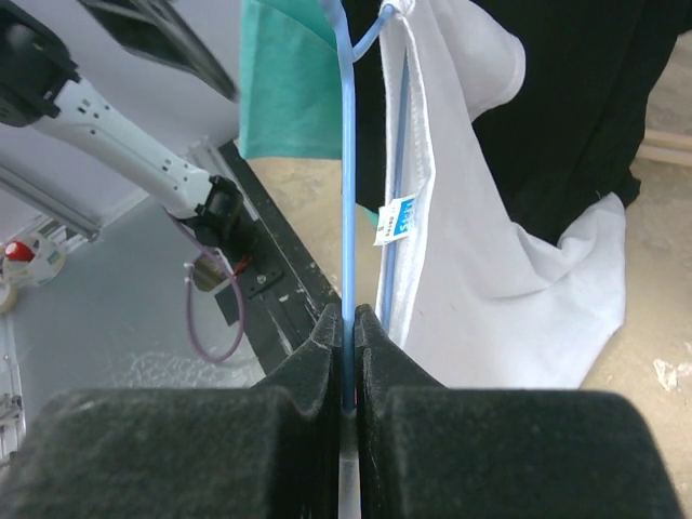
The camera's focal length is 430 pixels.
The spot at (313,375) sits 8.3 centimetres from the camera.
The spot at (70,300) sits 78.9 centimetres from the camera.
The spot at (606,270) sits 50.7 centimetres from the camera.
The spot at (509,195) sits 56.7 centimetres from the camera.
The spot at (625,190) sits 54.4 centimetres from the camera.
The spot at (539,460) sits 3.1 centimetres from the camera.
